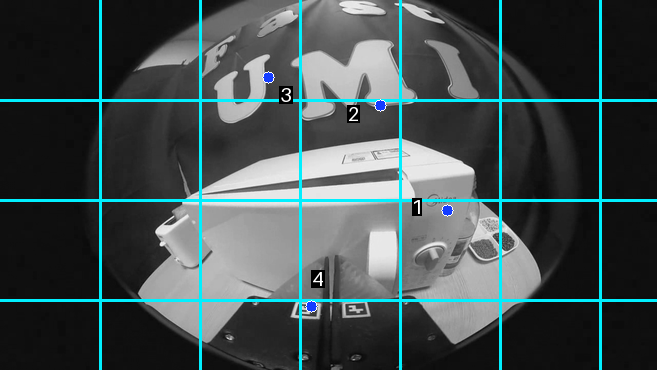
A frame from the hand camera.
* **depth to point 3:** 17.3 inches
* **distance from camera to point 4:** 2.5 inches
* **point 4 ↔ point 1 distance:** 5.8 inches
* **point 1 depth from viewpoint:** 5.3 inches
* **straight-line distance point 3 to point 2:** 16.4 inches
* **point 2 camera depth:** 16.1 inches
